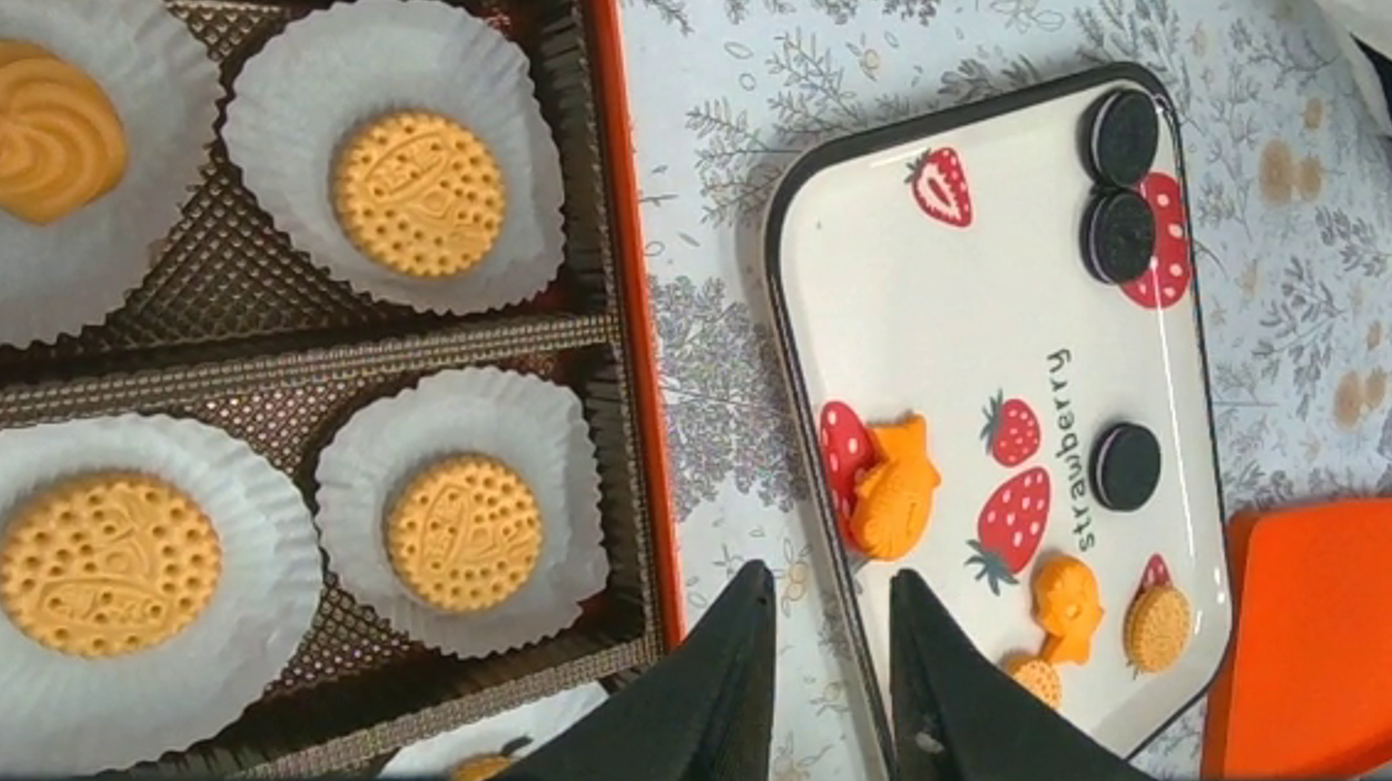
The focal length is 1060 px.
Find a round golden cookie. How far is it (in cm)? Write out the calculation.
Position in the image: (109, 545)
Endpoints: (107, 474), (107, 656)
Size in the image = 656 - 474 = 182 px
Actual size ≈ 4.8 cm
Depth = focal length * actual size / size in the image = 1060 * 4.8 / 182 = 28.0 cm
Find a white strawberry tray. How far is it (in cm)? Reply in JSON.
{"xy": [949, 321], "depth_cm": 47.0}
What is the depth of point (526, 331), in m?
0.308
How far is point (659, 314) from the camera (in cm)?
38.0
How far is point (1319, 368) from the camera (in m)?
0.692
